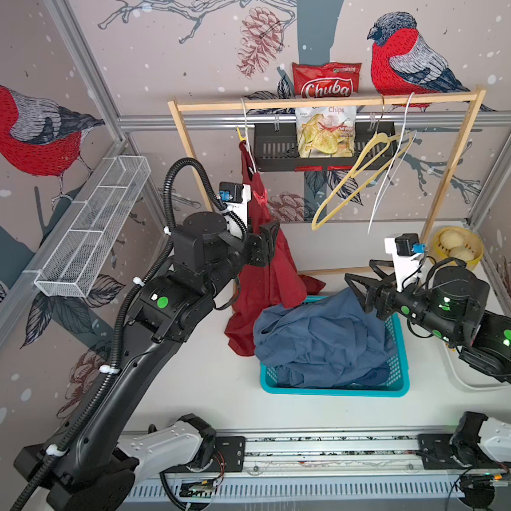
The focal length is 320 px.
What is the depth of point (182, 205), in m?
1.213
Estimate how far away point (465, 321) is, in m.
0.455
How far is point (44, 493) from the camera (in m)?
0.707
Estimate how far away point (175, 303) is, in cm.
41.4
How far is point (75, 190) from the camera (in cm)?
80.9
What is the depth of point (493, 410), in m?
0.817
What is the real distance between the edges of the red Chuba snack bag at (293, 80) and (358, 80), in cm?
17.4
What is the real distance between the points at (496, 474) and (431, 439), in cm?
14.4
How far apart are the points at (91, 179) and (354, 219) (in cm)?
87.9
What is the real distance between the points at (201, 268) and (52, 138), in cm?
59.7
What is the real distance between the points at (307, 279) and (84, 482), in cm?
77.5
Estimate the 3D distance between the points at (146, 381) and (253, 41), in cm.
81.4
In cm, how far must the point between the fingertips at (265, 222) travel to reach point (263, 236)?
10.3
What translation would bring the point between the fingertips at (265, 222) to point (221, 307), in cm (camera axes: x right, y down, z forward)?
-6.1, 14.8, -9.9
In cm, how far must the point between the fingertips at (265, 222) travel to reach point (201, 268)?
21.6
